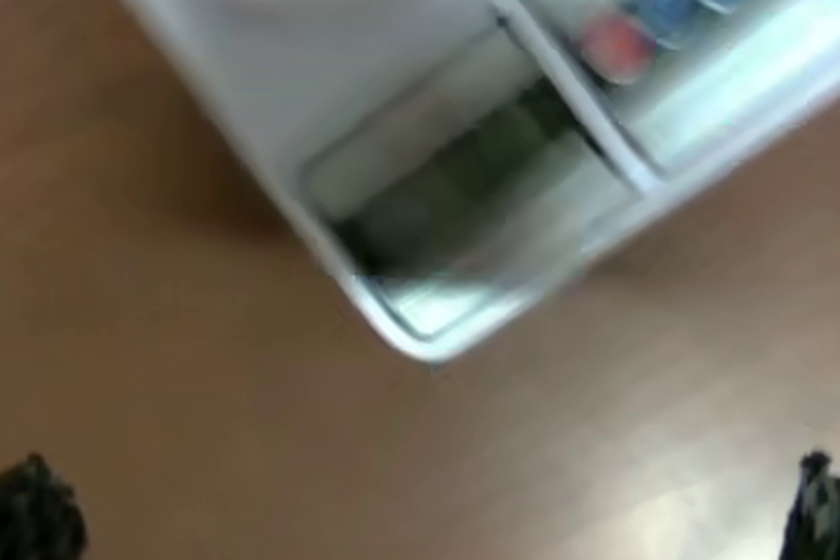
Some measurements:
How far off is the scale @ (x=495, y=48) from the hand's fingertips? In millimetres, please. 124 mm
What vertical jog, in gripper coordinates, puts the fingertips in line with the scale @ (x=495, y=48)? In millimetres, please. up: 34 mm
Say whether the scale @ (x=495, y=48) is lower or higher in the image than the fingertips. higher
